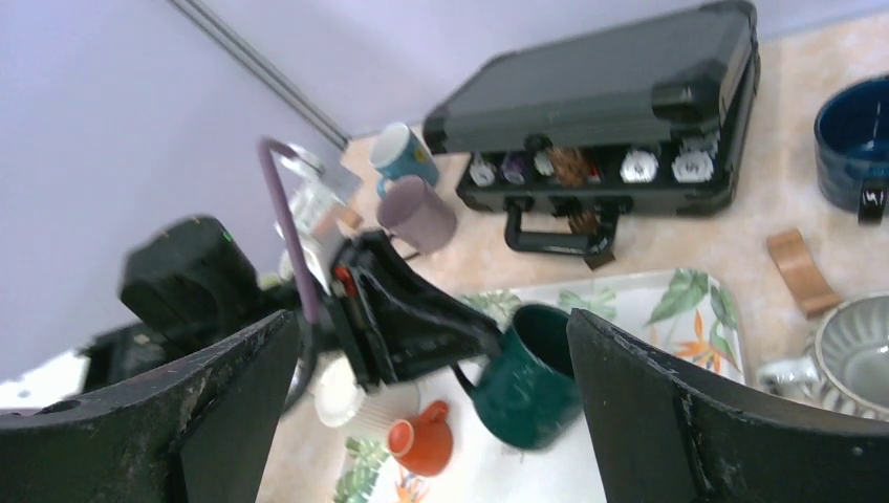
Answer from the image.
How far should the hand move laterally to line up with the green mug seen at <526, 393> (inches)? 2.4 in right or so.
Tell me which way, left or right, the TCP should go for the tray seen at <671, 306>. It's right for the tray seen at <671, 306>.
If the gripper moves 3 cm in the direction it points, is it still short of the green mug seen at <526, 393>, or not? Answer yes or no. yes
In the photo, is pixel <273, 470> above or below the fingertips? Pixel <273, 470> appears below the fingertips in the photo.
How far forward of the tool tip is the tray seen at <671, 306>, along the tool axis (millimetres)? 169 mm forward.
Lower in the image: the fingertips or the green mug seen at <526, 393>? In the image, the green mug seen at <526, 393> appears lower than the fingertips.
